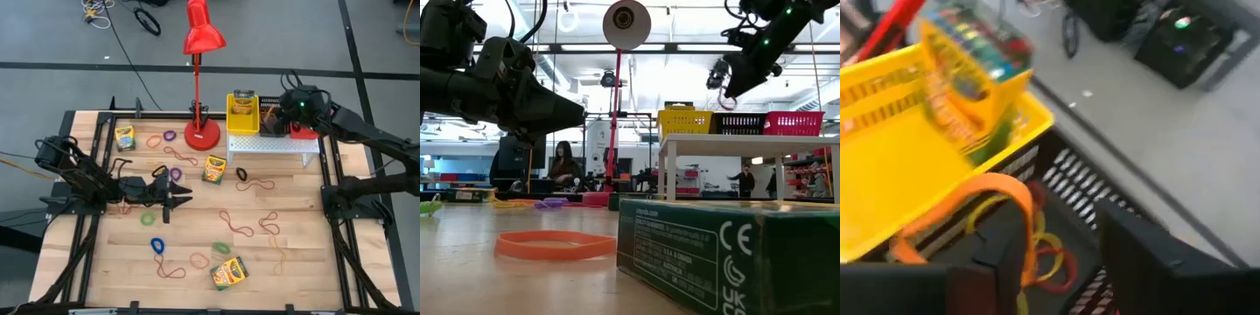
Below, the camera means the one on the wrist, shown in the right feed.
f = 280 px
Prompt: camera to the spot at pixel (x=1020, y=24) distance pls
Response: About 2029mm

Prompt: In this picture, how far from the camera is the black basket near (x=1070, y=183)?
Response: About 222mm

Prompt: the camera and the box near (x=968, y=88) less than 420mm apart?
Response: Yes

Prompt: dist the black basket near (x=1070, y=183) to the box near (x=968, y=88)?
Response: About 103mm

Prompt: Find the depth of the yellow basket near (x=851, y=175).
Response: About 196mm

